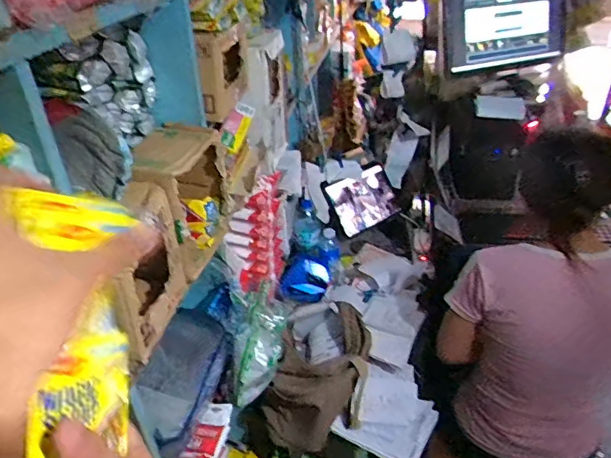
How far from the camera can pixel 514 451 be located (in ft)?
3.660

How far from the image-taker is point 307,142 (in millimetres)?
1457

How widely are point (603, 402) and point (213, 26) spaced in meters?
1.042

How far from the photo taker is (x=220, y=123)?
2.683 feet

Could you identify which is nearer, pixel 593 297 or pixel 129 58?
pixel 129 58

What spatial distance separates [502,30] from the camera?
1272 millimetres

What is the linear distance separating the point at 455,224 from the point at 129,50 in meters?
0.998

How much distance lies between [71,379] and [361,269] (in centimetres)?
118.3

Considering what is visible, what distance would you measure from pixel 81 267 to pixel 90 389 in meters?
0.075

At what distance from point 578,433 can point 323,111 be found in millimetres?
1427

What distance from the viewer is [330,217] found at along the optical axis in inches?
56.62

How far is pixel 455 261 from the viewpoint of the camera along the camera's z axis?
4.654ft

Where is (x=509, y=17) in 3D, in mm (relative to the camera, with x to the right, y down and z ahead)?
(507, -524, 1241)

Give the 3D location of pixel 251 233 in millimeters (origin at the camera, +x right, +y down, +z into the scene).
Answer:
(-123, 11, 1138)

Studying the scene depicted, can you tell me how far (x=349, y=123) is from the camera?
83.30 inches

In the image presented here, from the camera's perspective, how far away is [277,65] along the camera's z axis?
3.363 ft

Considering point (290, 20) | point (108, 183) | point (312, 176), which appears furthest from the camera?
point (312, 176)

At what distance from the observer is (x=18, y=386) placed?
0.229 meters

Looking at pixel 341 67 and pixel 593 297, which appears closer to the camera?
pixel 593 297

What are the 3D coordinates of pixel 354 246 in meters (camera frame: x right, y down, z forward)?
(0.152, 0.055, 1.556)

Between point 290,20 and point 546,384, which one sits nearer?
point 546,384

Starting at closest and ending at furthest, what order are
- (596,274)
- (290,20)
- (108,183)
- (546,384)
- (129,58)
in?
(108,183), (129,58), (596,274), (546,384), (290,20)

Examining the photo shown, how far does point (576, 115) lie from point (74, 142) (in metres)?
1.523
